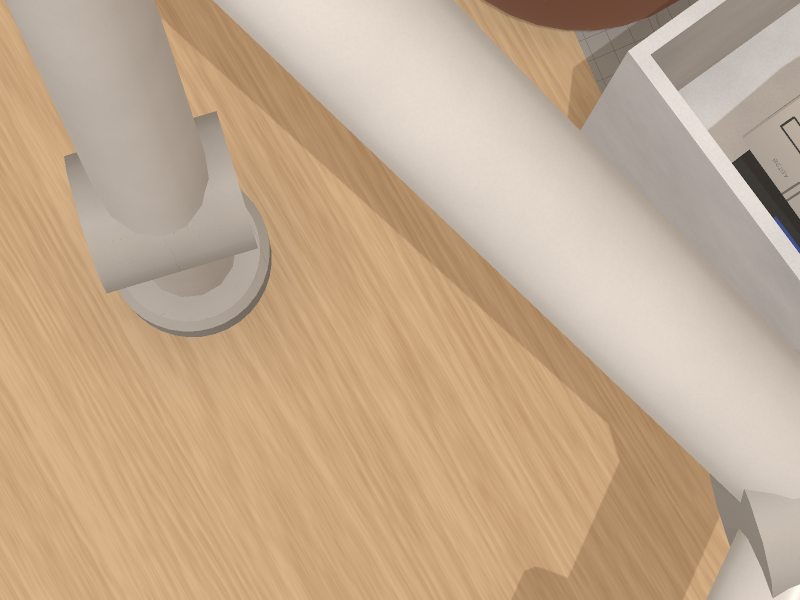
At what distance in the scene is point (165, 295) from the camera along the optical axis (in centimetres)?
92.1

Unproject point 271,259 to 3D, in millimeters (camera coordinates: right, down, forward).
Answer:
(-57, -18, 955)

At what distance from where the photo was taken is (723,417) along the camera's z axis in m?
0.568

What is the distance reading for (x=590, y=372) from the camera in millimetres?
958

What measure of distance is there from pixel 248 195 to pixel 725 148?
0.710 ft

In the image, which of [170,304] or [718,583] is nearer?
[718,583]

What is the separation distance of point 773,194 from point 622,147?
0.063 metres

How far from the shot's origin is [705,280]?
55.8 cm

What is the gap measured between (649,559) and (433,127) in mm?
475

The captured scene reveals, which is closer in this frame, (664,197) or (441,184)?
(441,184)

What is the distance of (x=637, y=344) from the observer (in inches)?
21.76

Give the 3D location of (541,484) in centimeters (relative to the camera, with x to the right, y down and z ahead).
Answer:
(6.3, 8.2, 95.2)

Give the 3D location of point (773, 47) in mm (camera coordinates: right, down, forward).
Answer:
(170, -115, 973)

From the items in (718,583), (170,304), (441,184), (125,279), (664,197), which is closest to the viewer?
(441,184)

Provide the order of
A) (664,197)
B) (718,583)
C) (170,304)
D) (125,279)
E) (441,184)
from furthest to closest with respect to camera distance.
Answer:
(170,304) > (664,197) > (125,279) > (718,583) > (441,184)

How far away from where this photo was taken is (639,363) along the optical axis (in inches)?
21.95

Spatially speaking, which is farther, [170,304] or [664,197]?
[170,304]

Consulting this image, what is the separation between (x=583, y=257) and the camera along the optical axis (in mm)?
537

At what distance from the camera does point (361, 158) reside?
96.5 centimetres

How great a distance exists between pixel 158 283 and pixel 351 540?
148 mm

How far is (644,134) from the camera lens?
2.639ft

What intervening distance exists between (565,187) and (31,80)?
1.599ft

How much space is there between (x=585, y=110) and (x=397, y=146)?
0.463m
